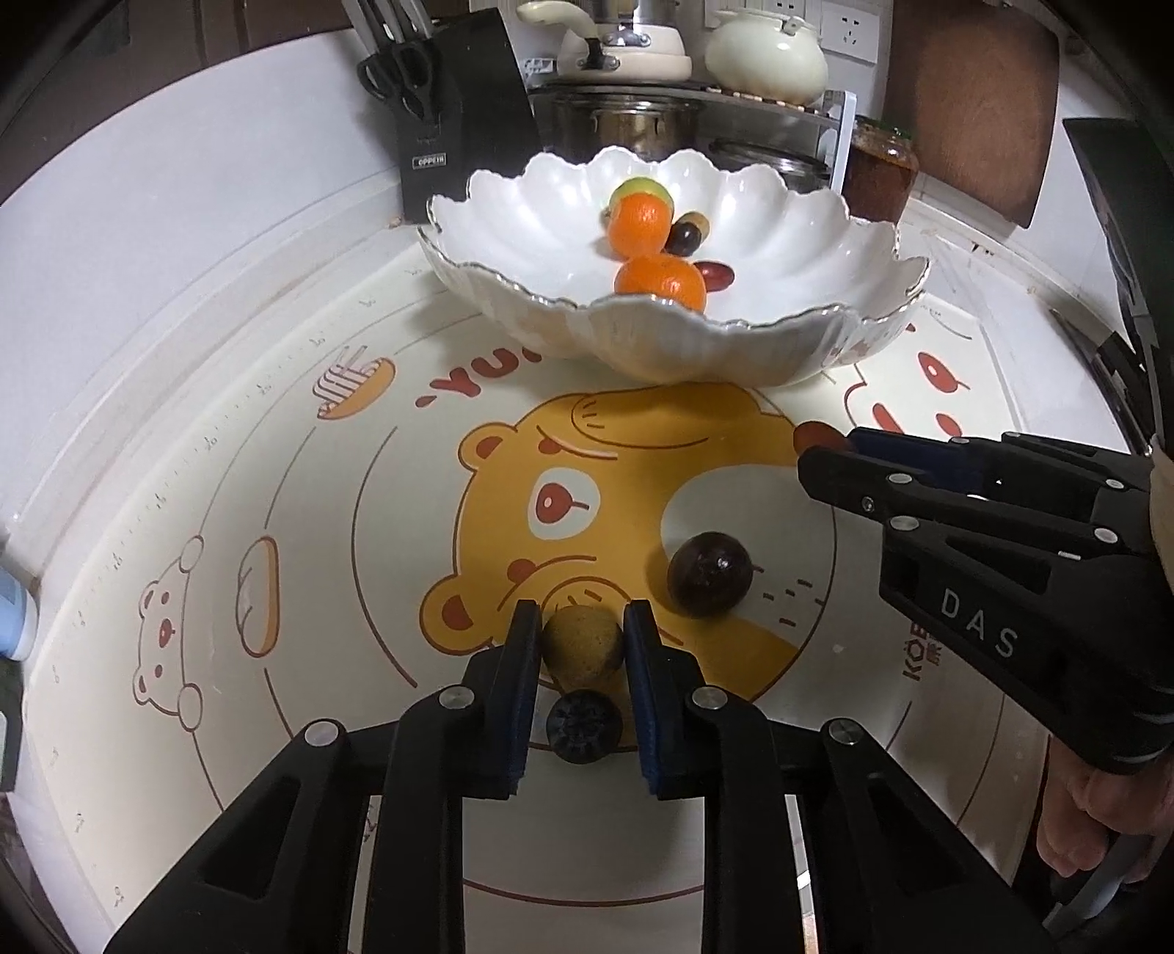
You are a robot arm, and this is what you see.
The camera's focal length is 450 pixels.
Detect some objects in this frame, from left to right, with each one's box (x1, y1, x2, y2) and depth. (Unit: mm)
- white scalloped bowl: [420, 147, 929, 387], 247 mm
- stainless steel pot: [532, 90, 699, 162], 419 mm
- blueberry: [546, 690, 623, 765], 110 mm
- dark purple grape: [664, 219, 703, 258], 264 mm
- blueberry: [667, 531, 754, 618], 129 mm
- stainless steel pot: [707, 139, 830, 193], 389 mm

